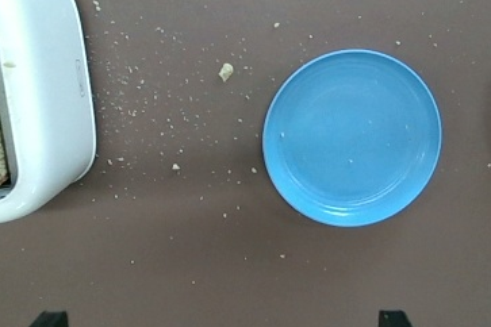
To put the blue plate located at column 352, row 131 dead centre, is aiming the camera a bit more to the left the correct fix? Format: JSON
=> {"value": "no"}
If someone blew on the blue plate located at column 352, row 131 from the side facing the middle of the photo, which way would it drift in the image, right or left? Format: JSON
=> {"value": "right"}
